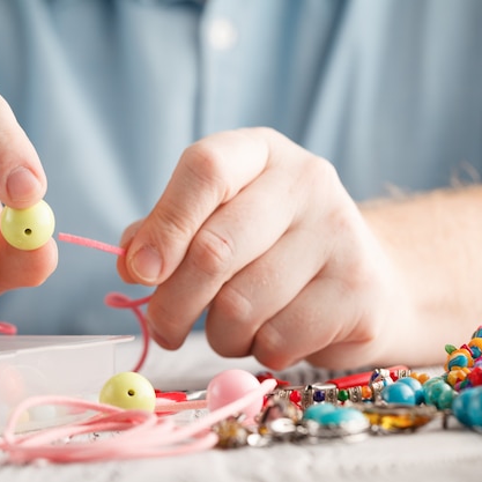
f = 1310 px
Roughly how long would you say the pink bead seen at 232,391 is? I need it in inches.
Approximately 0.8 inches
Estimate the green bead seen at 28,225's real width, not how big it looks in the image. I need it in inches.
Approximately 0.8 inches
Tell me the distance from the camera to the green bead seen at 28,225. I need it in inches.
Approximately 19.6 inches
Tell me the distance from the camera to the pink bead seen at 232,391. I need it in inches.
Approximately 18.8 inches
